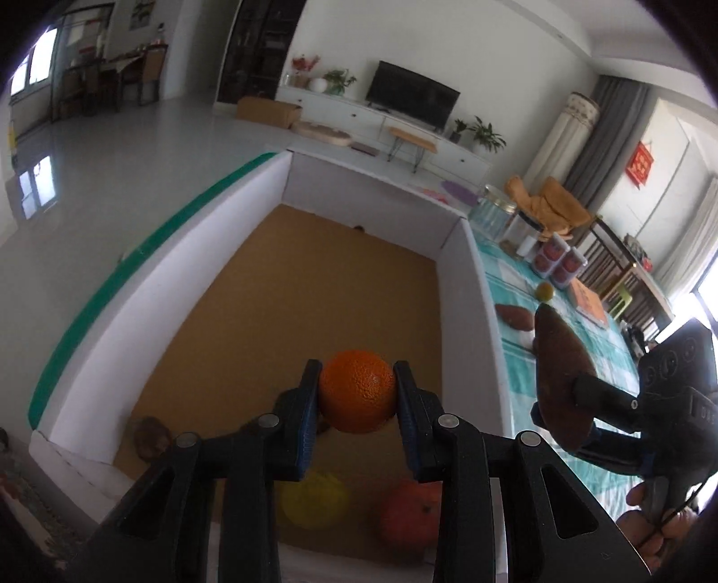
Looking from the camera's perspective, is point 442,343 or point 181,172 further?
point 181,172

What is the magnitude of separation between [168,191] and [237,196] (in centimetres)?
145.3

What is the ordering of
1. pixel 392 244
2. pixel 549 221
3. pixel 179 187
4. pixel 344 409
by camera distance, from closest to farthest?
1. pixel 344 409
2. pixel 392 244
3. pixel 179 187
4. pixel 549 221

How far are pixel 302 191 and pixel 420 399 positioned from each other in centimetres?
39.9

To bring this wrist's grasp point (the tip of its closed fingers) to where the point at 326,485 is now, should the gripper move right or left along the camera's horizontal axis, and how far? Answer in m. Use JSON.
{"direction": "left", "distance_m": 0.020}

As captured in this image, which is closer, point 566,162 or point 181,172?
point 181,172

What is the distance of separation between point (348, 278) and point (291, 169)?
0.198m

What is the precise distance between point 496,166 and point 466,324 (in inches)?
116.11

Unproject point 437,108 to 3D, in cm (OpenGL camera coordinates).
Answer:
(81.9, 188.9, -221.5)

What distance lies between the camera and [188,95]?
8.827ft

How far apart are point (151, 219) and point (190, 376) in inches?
51.72

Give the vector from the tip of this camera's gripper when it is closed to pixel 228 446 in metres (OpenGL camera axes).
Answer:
(-0.039, -0.012, 0.059)

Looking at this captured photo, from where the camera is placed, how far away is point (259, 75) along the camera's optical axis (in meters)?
2.109

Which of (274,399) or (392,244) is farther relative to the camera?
(392,244)

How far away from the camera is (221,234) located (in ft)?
0.849

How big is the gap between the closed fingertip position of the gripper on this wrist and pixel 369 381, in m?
0.032

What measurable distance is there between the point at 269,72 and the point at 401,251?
2.971 metres

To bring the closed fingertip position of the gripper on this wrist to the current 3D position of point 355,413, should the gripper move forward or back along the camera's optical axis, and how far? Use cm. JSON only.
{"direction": "back", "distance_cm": 3.5}

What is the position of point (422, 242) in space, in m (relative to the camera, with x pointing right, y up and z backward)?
(0.111, 0.090, -0.446)

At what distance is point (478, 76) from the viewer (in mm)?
1893

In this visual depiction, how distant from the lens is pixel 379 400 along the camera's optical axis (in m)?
0.098

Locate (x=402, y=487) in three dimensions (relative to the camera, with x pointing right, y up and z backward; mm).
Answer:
(36, -145, -173)

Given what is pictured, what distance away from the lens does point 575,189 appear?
6.290 ft

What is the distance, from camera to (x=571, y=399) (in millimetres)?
96

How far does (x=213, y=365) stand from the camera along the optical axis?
225mm

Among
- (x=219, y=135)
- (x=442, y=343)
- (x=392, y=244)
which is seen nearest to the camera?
(x=442, y=343)

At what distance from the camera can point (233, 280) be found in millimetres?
295
